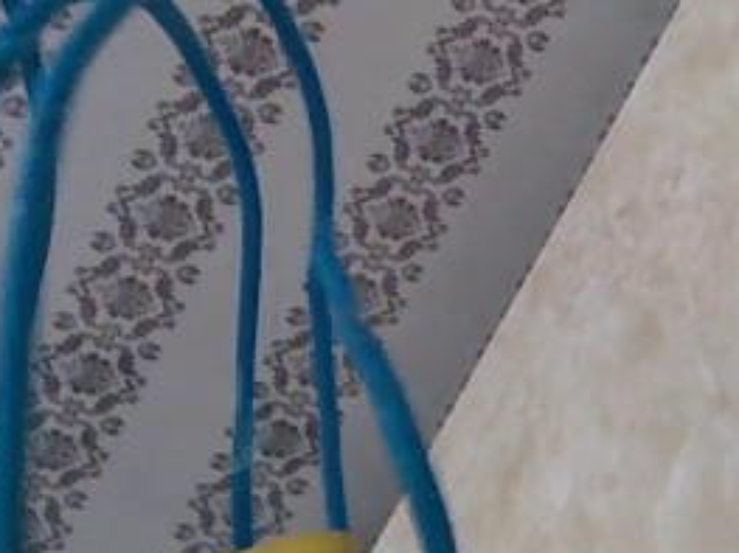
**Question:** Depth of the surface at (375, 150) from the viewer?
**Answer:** 73.2 centimetres.

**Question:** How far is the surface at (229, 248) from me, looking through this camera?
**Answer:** 74.7 centimetres.

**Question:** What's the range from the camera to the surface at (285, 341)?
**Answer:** 77.7 centimetres.

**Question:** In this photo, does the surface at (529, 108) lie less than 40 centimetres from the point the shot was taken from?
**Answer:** Nope.

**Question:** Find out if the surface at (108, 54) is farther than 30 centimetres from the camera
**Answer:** Yep.

